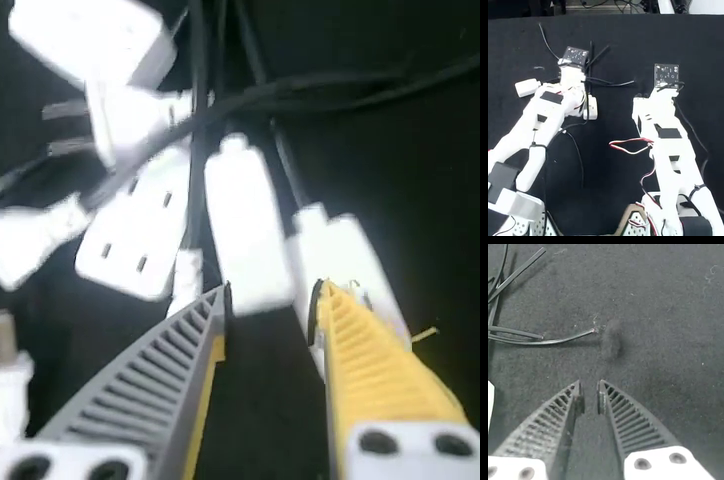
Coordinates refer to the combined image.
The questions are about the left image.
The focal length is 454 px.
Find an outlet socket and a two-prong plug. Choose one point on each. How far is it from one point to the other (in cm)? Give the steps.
Outlet socket: at (137, 235), depth ≈ 15.5 cm
Two-prong plug: at (127, 111), depth ≈ 15.2 cm
Difference in the image plane ≈ 4.1 cm
Depth difference = 15.5 − 15.2 = 0.3 cm
Straight-line distance = √(difference in the image plane² + depth difference²) = √(4.1² + 0.3²) = 4.1 cm
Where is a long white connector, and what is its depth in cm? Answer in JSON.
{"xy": [244, 214], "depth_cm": 15.0}
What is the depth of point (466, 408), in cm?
15.9
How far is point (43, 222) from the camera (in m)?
0.155
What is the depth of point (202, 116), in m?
0.155
